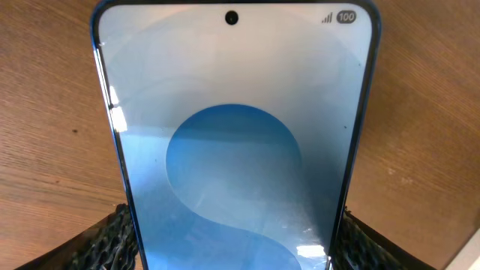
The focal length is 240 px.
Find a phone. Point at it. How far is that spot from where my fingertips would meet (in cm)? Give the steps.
Where the fingertips would meet: pixel (237, 221), depth ≈ 9.5 cm
Phone: pixel (235, 77), depth ≈ 6.7 cm
Ahead = object depth - fingertip depth = 6.7 - 9.5 = -2.8 cm
Right of the fingertips ≈ 0.0 cm
Down from the fingertips ≈ -5.0 cm
Total distance = sqrt(ahead^2 + right^2 + down^2) = sqrt((-2.8)^2 + 0.0^2 + (-5.0)^2) = 5.7 cm
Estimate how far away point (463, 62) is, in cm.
30.3
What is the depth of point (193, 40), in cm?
6.4
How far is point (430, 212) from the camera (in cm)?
38.5
